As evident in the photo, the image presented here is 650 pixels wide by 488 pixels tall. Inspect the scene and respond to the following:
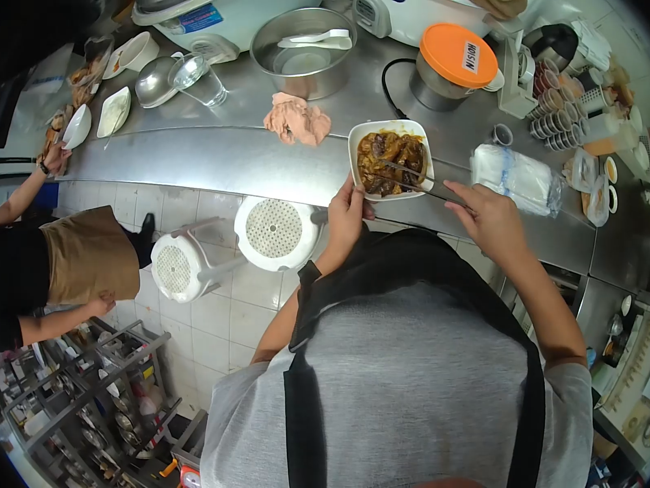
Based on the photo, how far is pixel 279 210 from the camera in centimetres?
87.6

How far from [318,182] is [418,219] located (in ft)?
0.684

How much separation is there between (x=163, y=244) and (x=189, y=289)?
231 mm

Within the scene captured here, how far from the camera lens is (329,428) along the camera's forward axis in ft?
0.480

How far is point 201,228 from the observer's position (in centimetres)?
133.8

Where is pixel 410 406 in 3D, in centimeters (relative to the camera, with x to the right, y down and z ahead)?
(6.3, 12.1, 15.0)

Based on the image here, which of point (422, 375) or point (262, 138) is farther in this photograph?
point (262, 138)

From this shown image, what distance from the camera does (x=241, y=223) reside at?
0.896m

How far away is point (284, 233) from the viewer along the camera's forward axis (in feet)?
2.918

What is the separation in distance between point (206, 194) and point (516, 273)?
1.447 meters

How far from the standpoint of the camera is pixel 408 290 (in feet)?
0.814

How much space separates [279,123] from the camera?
1.500 ft

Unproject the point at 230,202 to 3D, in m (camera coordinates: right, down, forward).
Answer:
(-0.548, -0.246, 1.367)

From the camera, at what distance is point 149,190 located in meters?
1.308

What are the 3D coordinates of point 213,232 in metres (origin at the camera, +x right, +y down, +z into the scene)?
(-0.646, -0.070, 1.351)

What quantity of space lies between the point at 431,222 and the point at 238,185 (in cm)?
40.5

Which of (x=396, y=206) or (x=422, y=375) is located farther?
(x=396, y=206)

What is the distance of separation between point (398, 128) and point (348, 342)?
396 millimetres

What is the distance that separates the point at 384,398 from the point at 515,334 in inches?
5.38

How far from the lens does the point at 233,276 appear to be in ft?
4.706
